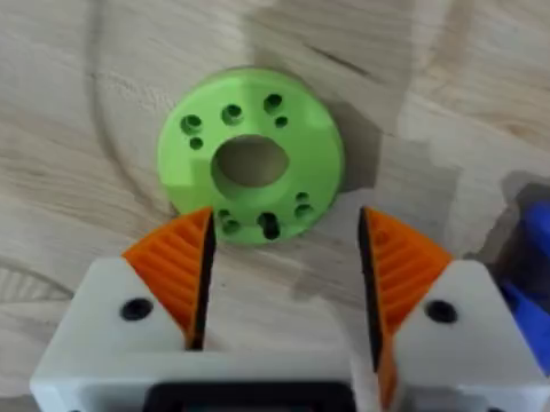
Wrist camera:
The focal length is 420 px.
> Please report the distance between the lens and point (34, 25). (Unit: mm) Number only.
183
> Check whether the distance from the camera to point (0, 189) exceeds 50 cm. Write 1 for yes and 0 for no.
0
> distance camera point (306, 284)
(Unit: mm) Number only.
259
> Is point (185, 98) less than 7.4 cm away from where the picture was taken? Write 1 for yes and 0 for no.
0
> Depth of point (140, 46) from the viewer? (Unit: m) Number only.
0.187
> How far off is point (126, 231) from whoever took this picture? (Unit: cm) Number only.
24.0
